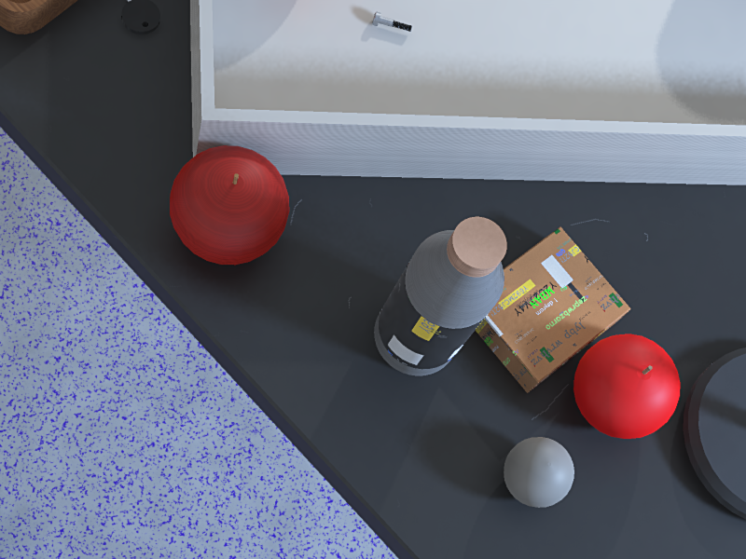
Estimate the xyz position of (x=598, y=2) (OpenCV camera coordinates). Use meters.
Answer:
(0.162, -0.200, 1.004)

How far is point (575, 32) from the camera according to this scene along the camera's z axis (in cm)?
99.2

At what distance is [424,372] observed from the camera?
87.5 cm

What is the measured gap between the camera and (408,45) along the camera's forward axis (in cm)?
96.2

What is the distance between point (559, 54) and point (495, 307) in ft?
0.692

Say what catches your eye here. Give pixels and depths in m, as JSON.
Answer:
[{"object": "bottle", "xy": [442, 296], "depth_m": 0.770}, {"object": "box", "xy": [549, 309], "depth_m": 0.887}]

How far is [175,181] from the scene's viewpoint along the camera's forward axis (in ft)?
2.786

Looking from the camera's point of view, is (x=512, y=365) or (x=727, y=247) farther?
(x=727, y=247)

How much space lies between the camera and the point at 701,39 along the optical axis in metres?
1.010

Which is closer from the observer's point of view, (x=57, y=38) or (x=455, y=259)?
(x=455, y=259)

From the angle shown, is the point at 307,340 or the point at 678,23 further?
the point at 678,23

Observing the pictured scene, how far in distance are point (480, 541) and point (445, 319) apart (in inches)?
6.17

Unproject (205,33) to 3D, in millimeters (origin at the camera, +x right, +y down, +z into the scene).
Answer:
(-102, -151, 853)

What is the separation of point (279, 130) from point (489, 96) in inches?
6.99

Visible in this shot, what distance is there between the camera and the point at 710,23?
3.334 feet

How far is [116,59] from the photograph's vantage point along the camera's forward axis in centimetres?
91.9

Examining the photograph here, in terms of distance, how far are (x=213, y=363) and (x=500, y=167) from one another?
961 millimetres

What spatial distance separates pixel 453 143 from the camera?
0.884m
